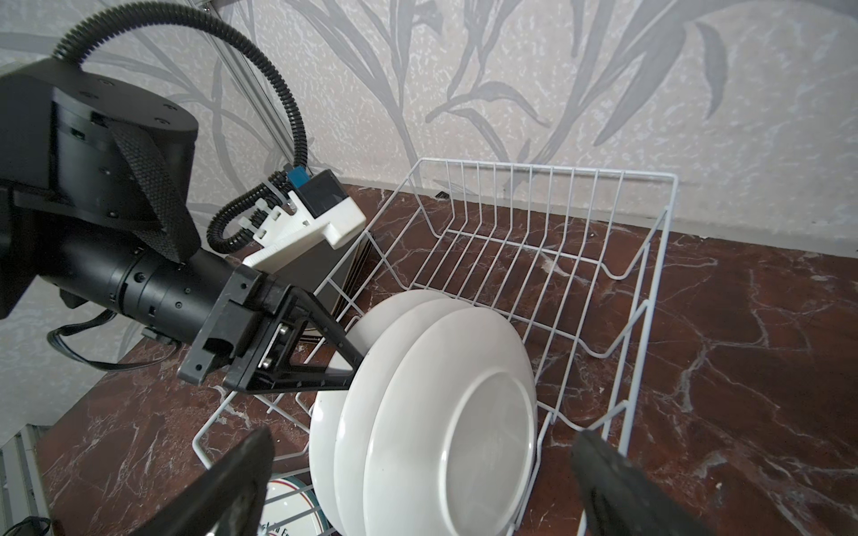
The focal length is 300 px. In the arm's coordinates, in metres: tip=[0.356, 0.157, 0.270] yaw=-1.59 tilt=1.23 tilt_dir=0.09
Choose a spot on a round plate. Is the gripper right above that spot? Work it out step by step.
Round plate: pixel (448, 466)
Spot straight below the gripper: (482, 511)
Error right in the picture ≈ -0.012 m
Error up in the picture ≈ 0.018 m
Picture right, in the arm's axes = (cos(yaw), sin(yaw)) = (cos(-1.59), sin(-1.59)) = (-0.019, -1.000)
Picture up, in the arm's axes = (-sin(yaw), cos(yaw)) = (1.000, -0.019)
Move = error right × picture right + error up × picture up = -0.012 × (-0.019, -1.000) + 0.018 × (1.000, -0.019) = (0.018, 0.012) m
Target = tip + move = (0.356, 0.157) + (0.018, 0.012) = (0.374, 0.169) m
Distance to move = √(0.018² + 0.012²) = 0.022 m
Lined up (within 0.02 m)? 0.022 ≥ 0.02, so no
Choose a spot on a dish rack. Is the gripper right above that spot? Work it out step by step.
Dish rack: pixel (496, 233)
Spot straight below the gripper: (482, 511)
Error right in the picture ≈ 0.066 m
Error up in the picture ≈ 0.356 m
Picture right, in the arm's axes = (cos(yaw), sin(yaw)) = (cos(-1.59), sin(-1.59)) = (-0.019, -1.000)
Picture up, in the arm's axes = (-sin(yaw), cos(yaw)) = (1.000, -0.019)
Move = error right × picture right + error up × picture up = 0.066 × (-0.019, -1.000) + 0.356 × (1.000, -0.019) = (0.355, -0.073) m
Target = tip + move = (0.356, 0.157) + (0.355, -0.073) = (0.711, 0.084) m
Distance to move = √(0.355² + (-0.073)²) = 0.362 m
Lined up (within 0.02 m)? 0.362 ≥ 0.02, so no
